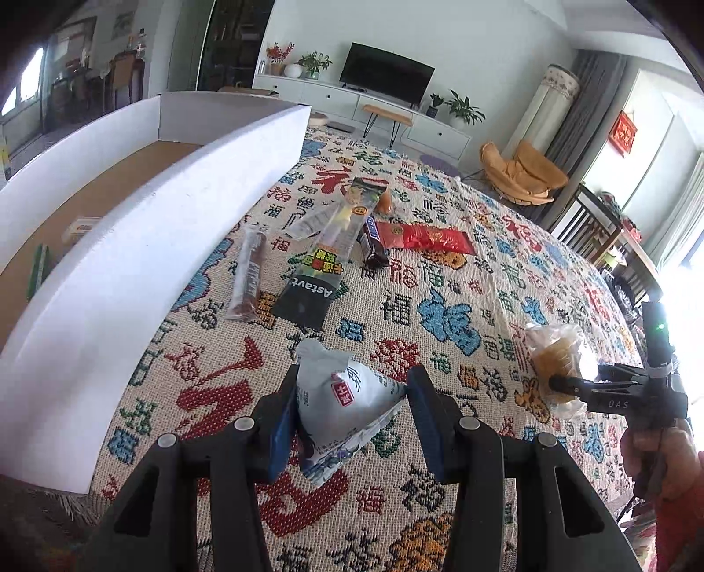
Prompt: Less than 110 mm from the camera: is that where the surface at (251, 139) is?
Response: No

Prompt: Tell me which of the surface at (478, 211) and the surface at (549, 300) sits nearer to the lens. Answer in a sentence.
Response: The surface at (549, 300) is closer to the camera.

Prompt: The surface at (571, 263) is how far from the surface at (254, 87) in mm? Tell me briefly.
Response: Around 3130 mm, point to point.

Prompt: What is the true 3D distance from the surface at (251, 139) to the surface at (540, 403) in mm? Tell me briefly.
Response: About 394 mm, straight-line.

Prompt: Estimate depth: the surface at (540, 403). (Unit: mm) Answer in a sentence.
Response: I'd estimate 231 mm.

